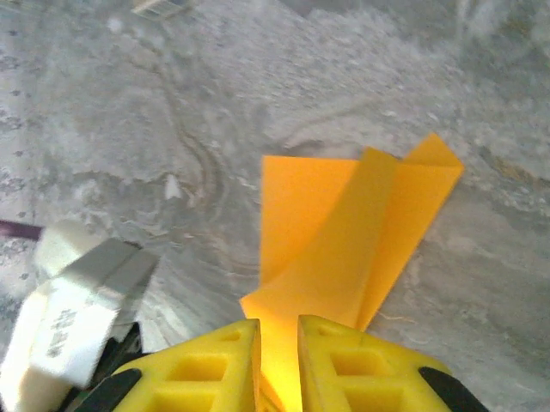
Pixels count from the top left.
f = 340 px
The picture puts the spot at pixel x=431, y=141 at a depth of 0.109m.
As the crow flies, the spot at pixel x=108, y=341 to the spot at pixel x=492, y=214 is 0.141m.
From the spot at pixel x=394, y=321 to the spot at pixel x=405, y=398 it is 0.067m.
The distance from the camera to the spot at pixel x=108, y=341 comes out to 0.129m.
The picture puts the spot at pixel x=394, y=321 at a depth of 0.121m.
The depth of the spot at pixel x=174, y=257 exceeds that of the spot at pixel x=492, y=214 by 0.137m.
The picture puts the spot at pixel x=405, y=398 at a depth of 0.057m.
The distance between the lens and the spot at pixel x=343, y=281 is 0.132m.
